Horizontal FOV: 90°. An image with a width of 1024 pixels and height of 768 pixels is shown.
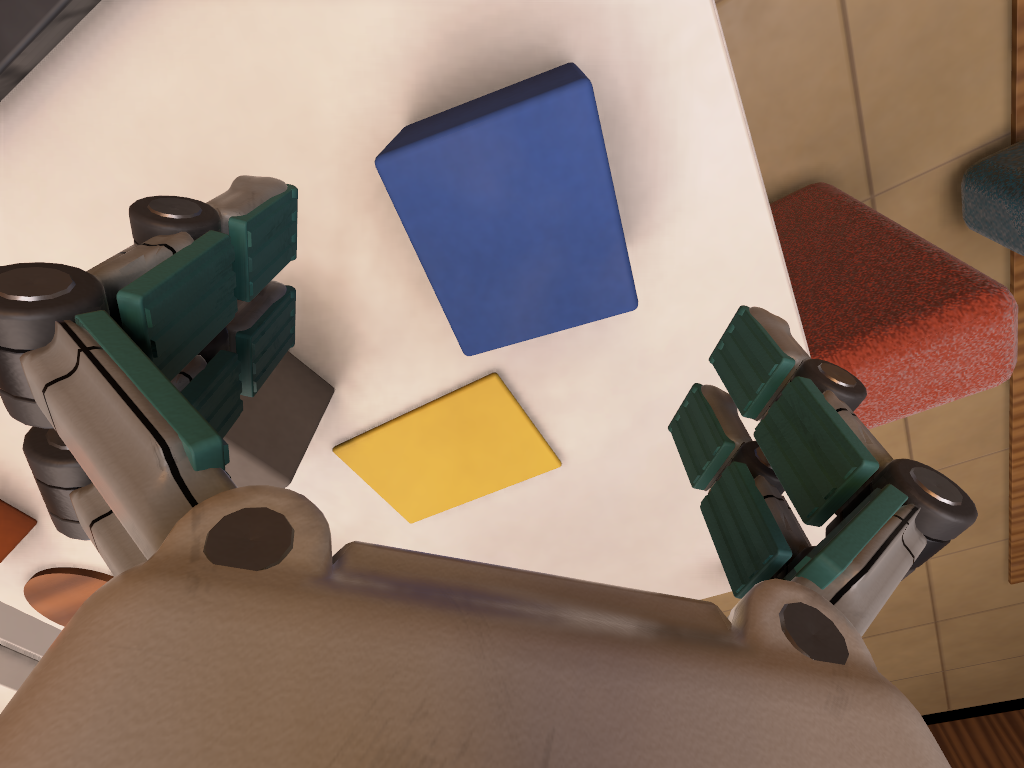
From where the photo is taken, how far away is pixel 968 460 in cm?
157.0

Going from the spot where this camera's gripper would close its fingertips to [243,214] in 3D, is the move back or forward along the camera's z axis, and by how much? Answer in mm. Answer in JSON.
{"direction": "back", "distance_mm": 42}

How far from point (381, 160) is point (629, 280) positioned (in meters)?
0.104

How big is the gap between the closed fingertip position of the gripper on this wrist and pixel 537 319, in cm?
7.1

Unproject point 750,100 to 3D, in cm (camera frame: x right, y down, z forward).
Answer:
(46.6, -55.4, 99.6)

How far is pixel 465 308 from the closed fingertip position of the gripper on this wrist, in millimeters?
71

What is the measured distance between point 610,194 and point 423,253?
0.074 m

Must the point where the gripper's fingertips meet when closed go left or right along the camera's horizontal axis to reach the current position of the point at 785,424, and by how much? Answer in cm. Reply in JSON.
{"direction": "right", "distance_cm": 6.2}

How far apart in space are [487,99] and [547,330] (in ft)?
0.313

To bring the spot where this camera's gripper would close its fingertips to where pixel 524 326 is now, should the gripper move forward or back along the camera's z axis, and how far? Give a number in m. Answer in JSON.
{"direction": "forward", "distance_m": 0.072}

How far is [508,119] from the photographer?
172 mm

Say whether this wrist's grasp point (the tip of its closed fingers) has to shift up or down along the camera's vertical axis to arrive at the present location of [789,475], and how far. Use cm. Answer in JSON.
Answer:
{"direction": "down", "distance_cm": 3.7}

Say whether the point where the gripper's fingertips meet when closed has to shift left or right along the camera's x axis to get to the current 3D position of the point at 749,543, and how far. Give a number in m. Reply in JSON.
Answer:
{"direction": "right", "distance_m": 0.056}

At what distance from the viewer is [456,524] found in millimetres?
395

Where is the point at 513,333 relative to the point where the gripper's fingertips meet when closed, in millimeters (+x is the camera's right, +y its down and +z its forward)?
(1, -5, 74)

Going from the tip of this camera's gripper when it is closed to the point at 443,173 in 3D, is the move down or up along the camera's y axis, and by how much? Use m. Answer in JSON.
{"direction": "up", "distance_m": 0.058}

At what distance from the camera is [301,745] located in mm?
36

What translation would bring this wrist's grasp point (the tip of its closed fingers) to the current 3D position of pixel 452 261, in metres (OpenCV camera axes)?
(-0.023, -0.031, 0.055)

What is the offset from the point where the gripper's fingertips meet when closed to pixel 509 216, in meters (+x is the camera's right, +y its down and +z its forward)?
(0.000, -0.045, 0.044)

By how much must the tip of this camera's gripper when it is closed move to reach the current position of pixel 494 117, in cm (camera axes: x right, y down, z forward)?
(-0.5, -7.2, 2.4)
